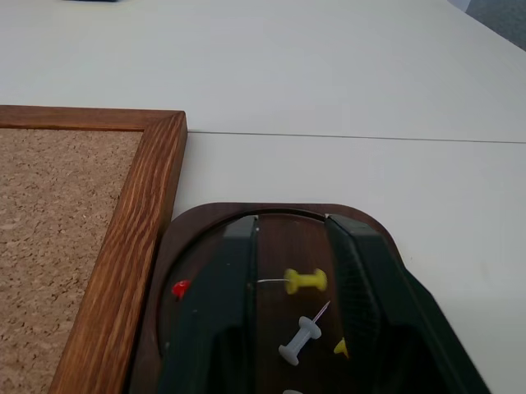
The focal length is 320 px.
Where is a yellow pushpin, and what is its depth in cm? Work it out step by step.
Pixel: (304, 281)
Opposite edges: (284, 281), (326, 281)
Size in the image = 326 − 284 = 42 px
Physical size ≈ 1.5 cm
Depth = focal length × physical size ÷ size in the image = 320 × 1.5 ÷ 42 = 11.4 cm
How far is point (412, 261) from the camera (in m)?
0.134
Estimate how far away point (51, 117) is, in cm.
17.0
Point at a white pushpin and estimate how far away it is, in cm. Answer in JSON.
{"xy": [300, 338], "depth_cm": 10.0}
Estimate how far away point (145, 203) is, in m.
0.132
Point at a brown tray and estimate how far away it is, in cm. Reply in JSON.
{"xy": [271, 212], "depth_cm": 13.9}
